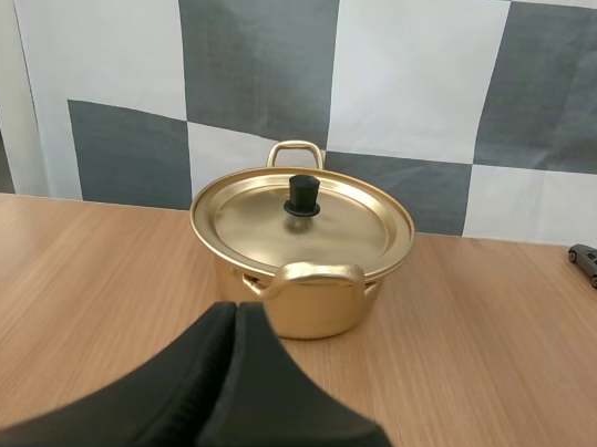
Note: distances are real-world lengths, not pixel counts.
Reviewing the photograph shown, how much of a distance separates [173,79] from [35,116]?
19.3cm

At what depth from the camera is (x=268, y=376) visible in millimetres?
77

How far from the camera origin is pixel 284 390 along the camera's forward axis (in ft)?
0.235

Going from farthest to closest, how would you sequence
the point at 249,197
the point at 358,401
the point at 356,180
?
the point at 356,180 > the point at 249,197 > the point at 358,401

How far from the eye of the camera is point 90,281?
0.352m

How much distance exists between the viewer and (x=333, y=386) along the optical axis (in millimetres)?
285

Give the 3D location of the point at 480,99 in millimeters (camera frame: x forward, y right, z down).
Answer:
(434, 183, -126)

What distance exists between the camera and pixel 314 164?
0.429 m

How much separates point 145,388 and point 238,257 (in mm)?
208

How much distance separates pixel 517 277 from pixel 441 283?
0.082 m

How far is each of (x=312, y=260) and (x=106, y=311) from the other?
166 mm

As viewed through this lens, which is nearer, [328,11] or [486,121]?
[328,11]

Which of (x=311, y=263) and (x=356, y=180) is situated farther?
(x=356, y=180)

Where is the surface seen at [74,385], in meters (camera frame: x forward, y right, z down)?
(0.266, -0.140, 0.101)

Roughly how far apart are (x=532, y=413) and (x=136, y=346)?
0.264 m

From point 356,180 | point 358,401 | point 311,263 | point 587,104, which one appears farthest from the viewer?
point 587,104

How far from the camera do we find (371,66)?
0.424 meters

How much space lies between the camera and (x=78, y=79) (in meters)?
0.472

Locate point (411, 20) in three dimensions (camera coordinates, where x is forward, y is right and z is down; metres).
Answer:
(0.409, 0.108, -0.195)

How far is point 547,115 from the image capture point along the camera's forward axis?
0.437 meters

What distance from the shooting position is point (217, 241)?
29.7 centimetres

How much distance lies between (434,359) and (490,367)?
0.039 meters

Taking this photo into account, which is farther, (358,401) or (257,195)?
(257,195)
